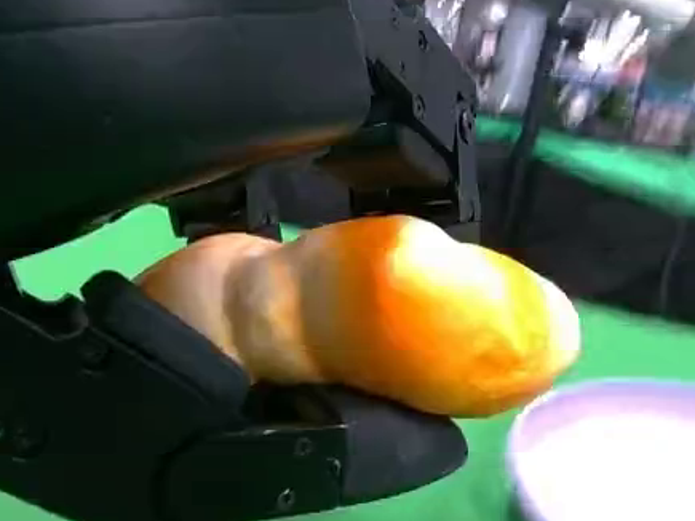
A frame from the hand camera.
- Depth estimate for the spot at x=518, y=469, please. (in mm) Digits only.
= 208
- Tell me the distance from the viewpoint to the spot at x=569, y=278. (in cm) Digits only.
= 88.9
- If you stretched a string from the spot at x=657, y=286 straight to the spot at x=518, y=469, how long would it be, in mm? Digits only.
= 733
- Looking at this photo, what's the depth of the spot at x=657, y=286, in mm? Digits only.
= 841
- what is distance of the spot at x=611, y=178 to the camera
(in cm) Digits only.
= 86.1
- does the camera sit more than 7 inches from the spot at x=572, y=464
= yes
